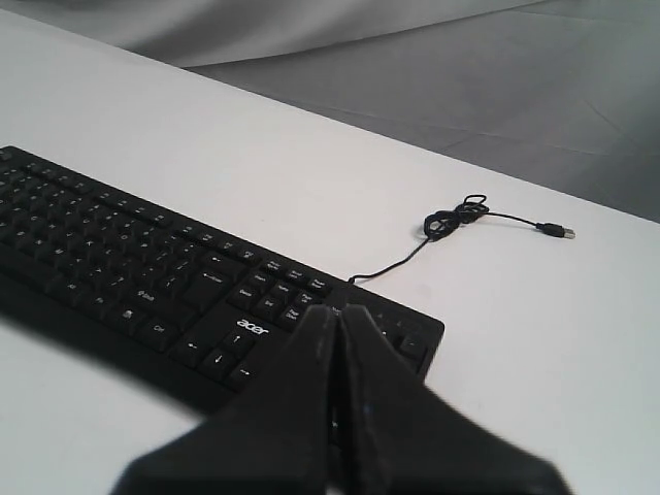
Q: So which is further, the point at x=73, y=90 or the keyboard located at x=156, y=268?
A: The point at x=73, y=90.
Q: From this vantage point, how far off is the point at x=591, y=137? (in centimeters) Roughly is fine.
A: Estimated at 107 cm.
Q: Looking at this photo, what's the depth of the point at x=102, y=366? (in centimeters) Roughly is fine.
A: Around 32 cm.
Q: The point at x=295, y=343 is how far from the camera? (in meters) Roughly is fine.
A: It's 0.09 m away.
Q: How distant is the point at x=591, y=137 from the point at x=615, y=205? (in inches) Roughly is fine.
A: roughly 6 in
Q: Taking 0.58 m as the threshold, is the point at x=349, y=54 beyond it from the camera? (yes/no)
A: Yes
